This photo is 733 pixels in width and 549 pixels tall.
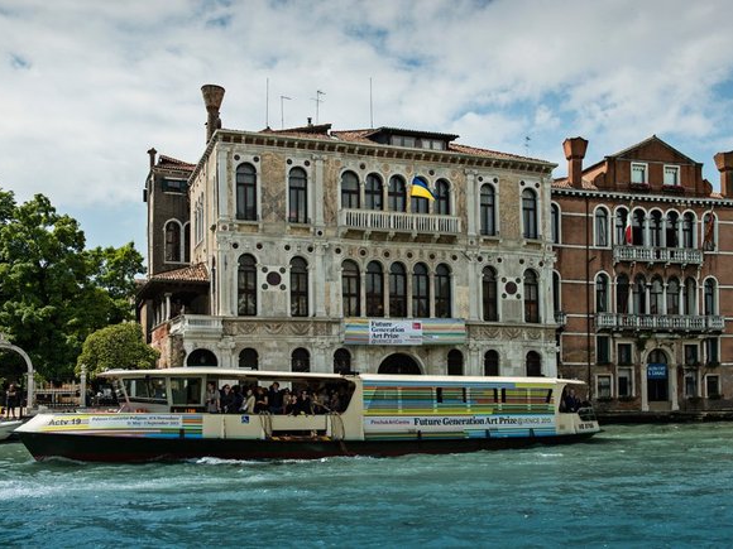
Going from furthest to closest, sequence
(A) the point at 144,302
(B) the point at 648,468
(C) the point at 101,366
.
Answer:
(A) the point at 144,302 → (C) the point at 101,366 → (B) the point at 648,468

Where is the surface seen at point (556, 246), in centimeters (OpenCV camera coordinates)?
(717, -105, 3927)

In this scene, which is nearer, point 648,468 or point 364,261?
point 648,468

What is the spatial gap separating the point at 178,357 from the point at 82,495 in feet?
46.4

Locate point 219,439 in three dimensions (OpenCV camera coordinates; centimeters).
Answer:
(-325, 366, 2310)

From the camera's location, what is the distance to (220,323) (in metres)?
31.5

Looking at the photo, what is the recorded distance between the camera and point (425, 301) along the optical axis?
34.4m

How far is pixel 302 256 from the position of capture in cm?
3293

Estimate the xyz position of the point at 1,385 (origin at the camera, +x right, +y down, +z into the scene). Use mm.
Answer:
(-12878, 3928, 37018)

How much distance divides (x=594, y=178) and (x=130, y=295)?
19268 millimetres

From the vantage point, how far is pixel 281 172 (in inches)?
1298

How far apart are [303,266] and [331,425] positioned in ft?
30.9

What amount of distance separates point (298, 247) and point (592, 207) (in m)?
13.0

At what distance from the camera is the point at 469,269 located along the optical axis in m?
34.9

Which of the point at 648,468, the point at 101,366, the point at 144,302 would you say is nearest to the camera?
the point at 648,468

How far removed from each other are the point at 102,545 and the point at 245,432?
9337 millimetres

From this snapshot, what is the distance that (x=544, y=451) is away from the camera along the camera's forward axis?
2597cm

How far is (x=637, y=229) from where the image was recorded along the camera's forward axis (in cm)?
4064

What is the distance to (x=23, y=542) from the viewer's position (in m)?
14.4

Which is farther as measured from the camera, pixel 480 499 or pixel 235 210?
pixel 235 210

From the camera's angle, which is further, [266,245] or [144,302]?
[144,302]

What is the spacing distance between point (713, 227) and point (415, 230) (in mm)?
14480

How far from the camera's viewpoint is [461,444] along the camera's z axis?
25726 millimetres
